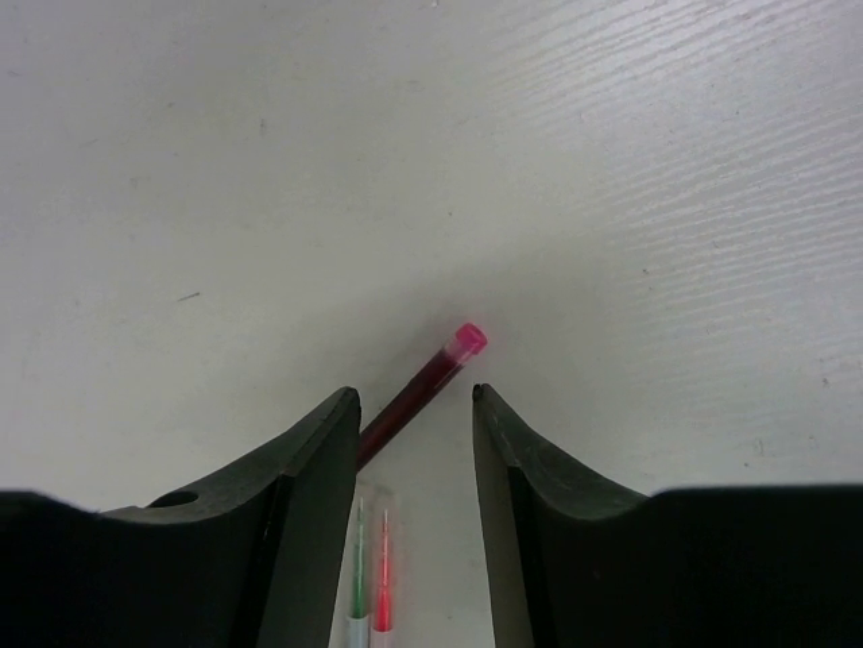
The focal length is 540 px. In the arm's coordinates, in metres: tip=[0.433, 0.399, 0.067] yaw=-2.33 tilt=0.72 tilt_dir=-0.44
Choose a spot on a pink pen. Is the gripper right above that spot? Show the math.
Pink pen: at (468, 340)
Spot straight below the gripper: (437, 373)
Offset right in the picture ~ 0.010 m
Offset up in the picture ~ 0.011 m
Picture right, in the arm's axes = (cos(yaw), sin(yaw)) = (cos(-2.33), sin(-2.33)) = (-0.688, -0.725)
Picture up, in the arm's axes = (-sin(yaw), cos(yaw)) = (0.725, -0.688)
Move = offset right * picture right + offset up * picture up = 0.010 * (-0.688, -0.725) + 0.011 * (0.725, -0.688) = (0.001, -0.015) m
New position = tip + move = (0.433, 0.399) + (0.001, -0.015) = (0.434, 0.384) m
Distance to move = sqrt(0.001**2 + (-0.015)**2) = 0.015 m
Lined up (within 0.02 m)? 0.015 < 0.02, so yes
